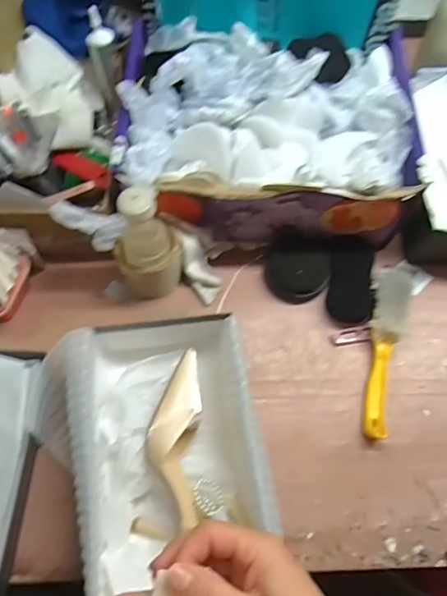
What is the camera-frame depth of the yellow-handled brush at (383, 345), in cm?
63.2
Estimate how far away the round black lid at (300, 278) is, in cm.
68.5
